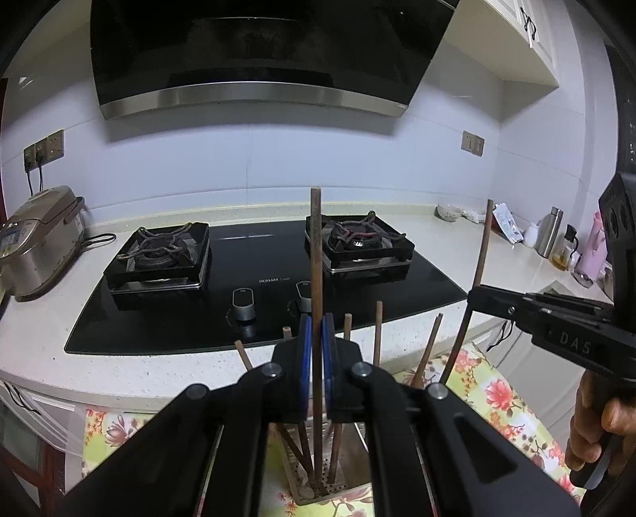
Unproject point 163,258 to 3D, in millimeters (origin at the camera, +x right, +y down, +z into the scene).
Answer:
(-295, -8, 406)

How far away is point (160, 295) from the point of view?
1.272ft

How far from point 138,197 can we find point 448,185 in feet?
4.04

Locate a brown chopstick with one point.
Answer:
(316,255)

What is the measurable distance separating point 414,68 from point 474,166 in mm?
681

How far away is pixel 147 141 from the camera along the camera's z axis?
0.54 m

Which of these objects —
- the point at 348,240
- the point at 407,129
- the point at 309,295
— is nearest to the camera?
the point at 309,295

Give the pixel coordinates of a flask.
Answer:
[549, 239]

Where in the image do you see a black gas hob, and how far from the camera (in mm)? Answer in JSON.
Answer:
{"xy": [258, 286], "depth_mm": 444}

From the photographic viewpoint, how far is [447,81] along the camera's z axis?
0.70m

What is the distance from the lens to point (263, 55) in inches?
16.46

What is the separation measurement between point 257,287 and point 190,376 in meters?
0.21

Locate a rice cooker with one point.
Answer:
[36,243]

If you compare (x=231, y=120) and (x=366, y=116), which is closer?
(x=231, y=120)

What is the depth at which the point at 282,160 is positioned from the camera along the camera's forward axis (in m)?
0.72

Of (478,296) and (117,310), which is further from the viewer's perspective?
(117,310)

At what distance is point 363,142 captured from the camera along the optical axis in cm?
76.2

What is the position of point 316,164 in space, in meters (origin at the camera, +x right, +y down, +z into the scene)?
(-0.002, -0.321, 0.756)

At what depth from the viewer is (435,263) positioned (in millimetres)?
589

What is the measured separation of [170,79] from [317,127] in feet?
1.54

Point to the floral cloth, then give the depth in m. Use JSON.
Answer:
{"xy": [497, 394], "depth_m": 0.339}

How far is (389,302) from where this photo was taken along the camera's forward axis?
43.4cm

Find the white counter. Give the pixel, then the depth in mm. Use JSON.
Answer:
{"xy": [139, 378], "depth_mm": 240}
